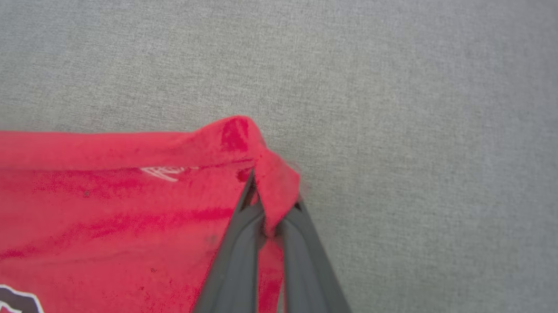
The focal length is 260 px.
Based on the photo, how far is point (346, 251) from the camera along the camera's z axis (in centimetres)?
16.4

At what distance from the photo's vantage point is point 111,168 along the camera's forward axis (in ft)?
0.542

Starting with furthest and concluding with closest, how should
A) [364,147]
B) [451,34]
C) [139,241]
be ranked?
1. [451,34]
2. [364,147]
3. [139,241]

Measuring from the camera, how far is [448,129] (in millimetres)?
189

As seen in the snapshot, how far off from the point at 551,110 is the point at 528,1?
0.117 metres

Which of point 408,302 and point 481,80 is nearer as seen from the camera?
point 408,302

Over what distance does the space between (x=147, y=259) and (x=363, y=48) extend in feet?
0.709

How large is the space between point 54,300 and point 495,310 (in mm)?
279

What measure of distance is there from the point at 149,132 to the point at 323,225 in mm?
131

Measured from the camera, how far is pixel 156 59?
19.3 centimetres

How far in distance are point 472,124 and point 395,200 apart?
0.085 metres

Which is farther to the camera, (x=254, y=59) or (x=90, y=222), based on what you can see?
(x=254, y=59)

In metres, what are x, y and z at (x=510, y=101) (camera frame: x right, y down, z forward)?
(0.178, -0.042, 0.200)

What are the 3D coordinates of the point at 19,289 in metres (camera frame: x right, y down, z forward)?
(-0.167, 0.086, 0.150)

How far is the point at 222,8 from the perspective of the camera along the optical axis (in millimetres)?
211

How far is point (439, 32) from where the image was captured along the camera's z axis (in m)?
0.215

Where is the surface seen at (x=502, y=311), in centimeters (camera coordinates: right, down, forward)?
(14.2, 9.9, 16.2)

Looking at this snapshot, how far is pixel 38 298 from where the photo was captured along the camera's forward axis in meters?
0.149

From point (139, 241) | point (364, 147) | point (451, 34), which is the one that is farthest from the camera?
point (451, 34)

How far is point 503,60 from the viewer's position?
0.694ft

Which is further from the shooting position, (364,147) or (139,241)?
(364,147)

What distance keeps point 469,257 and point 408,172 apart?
6.6cm

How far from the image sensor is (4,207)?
16.0 centimetres
